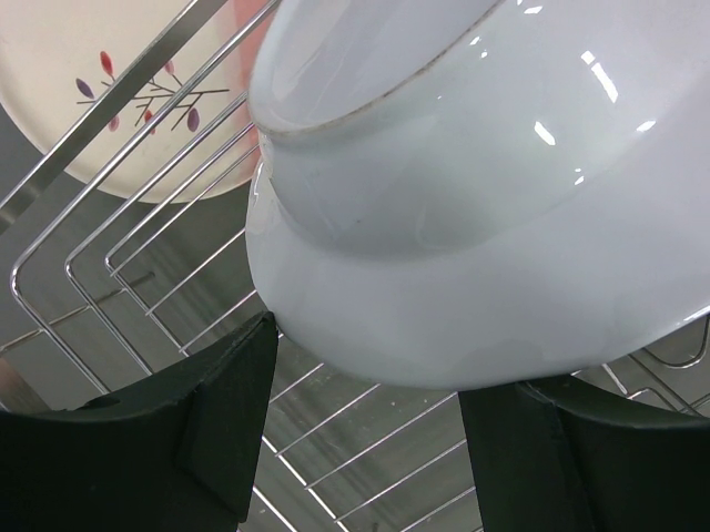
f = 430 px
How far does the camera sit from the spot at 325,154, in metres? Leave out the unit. 0.096
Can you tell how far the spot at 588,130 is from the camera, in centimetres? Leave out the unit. 7.8
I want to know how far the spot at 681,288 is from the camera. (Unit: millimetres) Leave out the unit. 78
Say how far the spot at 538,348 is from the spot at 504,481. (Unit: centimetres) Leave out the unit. 3.0
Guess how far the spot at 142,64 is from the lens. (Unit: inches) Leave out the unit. 9.7
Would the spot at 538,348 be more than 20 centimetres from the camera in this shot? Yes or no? no
